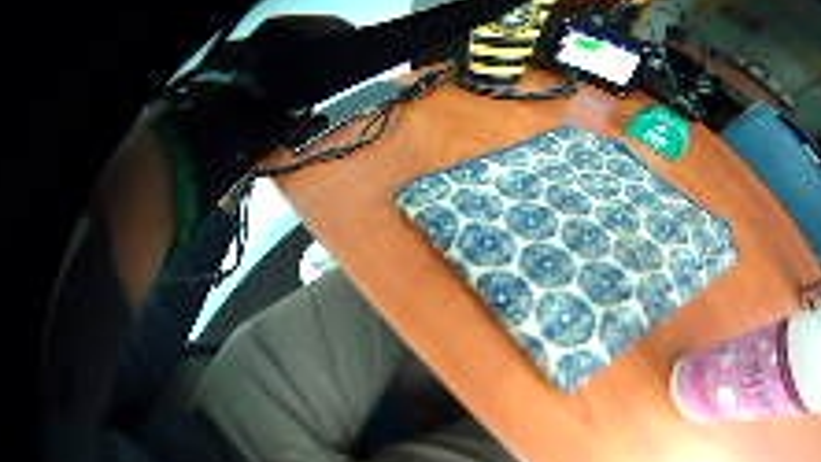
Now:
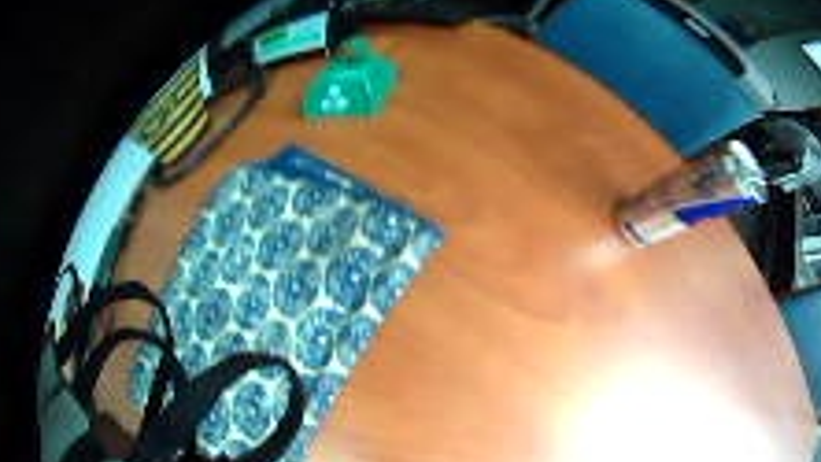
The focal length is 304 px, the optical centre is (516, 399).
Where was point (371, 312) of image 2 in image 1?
[705, 281]
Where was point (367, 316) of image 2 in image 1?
[703, 282]
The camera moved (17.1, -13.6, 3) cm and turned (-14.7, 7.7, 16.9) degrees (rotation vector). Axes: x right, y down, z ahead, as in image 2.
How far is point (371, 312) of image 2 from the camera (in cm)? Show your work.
In image 1: (705, 281)
Lens distortion: too large to triangulate
Depth by eye ≈ 15.8 cm
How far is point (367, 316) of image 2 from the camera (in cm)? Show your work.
In image 1: (703, 282)
Lens distortion: too large to triangulate
Depth by eye ≈ 15.8 cm
